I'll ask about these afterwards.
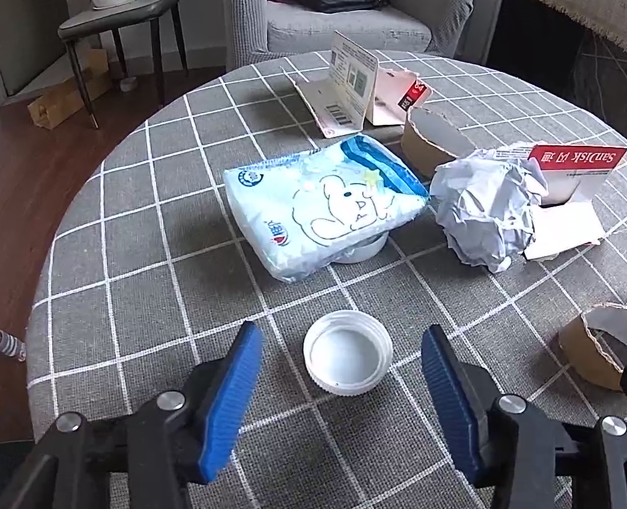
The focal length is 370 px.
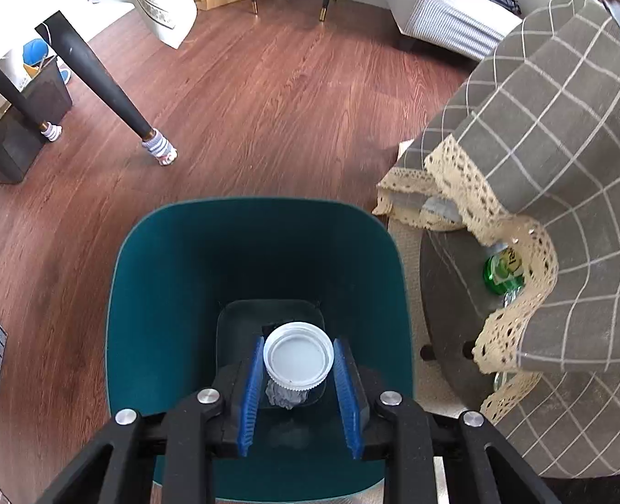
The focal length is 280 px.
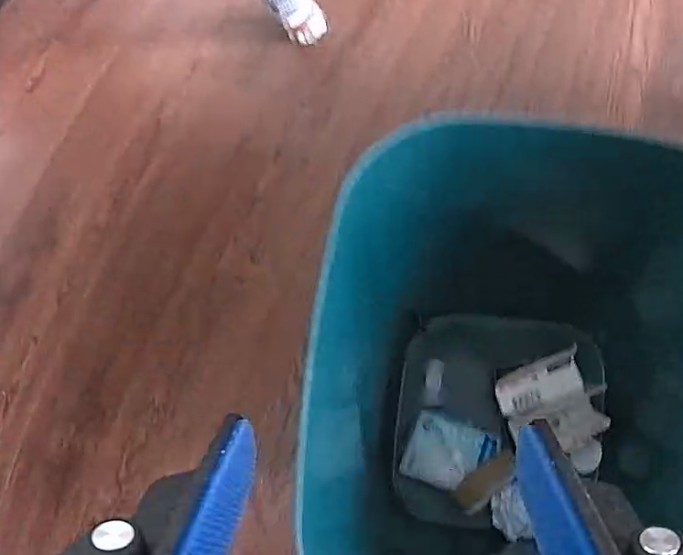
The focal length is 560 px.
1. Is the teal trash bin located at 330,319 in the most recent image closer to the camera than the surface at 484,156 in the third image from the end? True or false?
False.
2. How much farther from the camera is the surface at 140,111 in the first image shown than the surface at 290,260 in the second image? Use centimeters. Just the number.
92.2
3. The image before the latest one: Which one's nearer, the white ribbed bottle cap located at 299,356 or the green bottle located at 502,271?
white ribbed bottle cap
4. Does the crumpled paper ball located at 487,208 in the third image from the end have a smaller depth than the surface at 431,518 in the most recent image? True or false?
True.
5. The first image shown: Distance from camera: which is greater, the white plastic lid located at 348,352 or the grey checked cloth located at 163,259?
grey checked cloth
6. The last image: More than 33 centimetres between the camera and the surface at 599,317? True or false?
True.
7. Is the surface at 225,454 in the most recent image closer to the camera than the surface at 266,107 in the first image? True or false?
True.
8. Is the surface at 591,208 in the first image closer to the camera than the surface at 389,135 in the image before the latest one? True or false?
True.
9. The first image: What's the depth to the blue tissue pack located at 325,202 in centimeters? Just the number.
14.3
